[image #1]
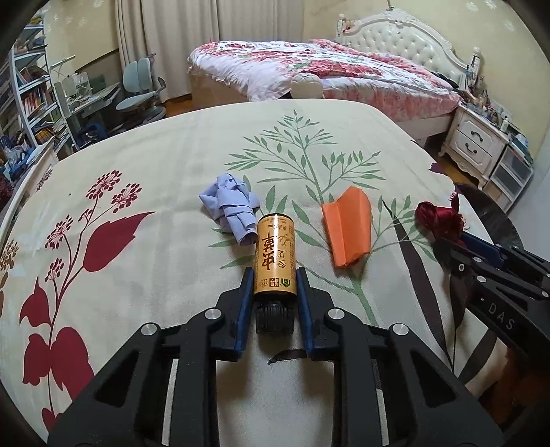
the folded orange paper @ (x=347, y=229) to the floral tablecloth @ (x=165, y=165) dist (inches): 7.9
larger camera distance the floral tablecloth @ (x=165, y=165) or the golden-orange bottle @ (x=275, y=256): floral tablecloth
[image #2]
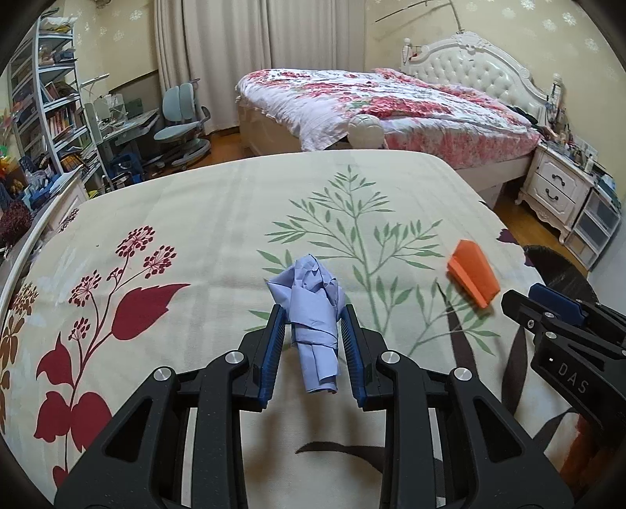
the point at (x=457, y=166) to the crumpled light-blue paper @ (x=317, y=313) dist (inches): 39.0
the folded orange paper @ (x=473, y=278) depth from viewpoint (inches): 6.5
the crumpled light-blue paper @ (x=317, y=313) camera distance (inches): 4.2
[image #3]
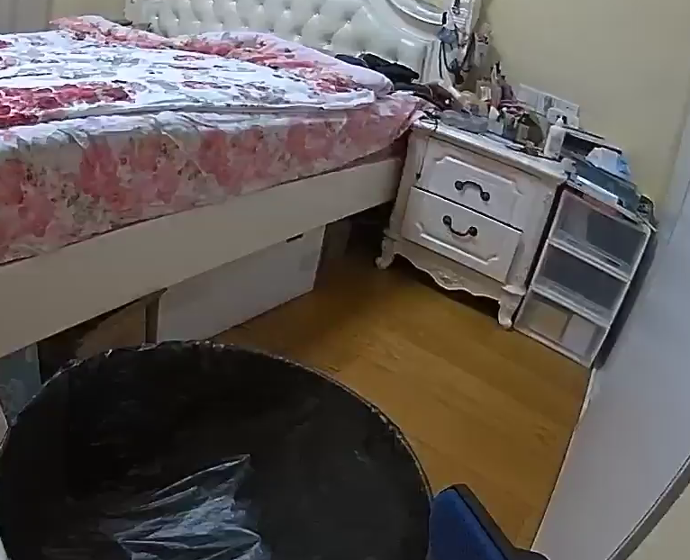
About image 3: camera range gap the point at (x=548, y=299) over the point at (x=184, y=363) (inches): 55.6
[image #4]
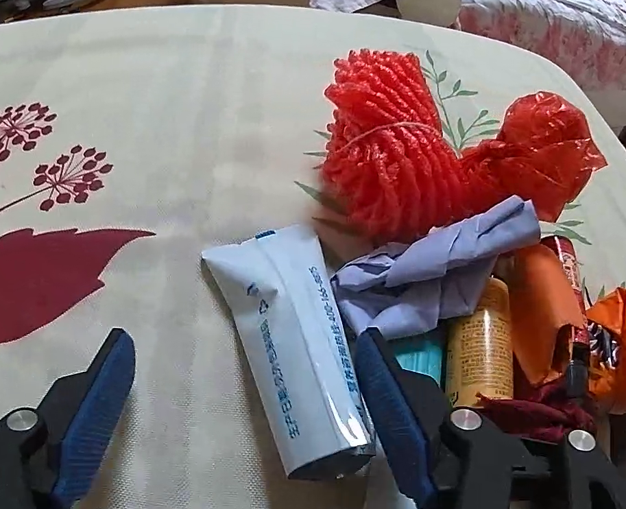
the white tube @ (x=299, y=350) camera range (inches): 4.6
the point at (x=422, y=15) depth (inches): 19.7
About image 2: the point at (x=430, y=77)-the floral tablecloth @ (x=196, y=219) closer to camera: floral tablecloth @ (x=196, y=219)
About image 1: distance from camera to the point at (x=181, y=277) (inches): 5.1
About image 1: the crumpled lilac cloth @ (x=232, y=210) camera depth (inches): 5.4
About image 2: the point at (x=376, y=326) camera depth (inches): 6.1
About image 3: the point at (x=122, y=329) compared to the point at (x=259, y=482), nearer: point at (x=259, y=482)
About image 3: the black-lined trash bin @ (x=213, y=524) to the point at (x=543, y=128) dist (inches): 78.6
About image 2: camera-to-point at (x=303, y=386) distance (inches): 5.0
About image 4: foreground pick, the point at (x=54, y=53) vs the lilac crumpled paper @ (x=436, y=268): lilac crumpled paper @ (x=436, y=268)
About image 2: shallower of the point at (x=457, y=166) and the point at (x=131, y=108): point at (x=457, y=166)
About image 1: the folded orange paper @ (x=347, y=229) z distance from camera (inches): 5.4
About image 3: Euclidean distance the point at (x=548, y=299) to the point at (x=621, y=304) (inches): 10.6
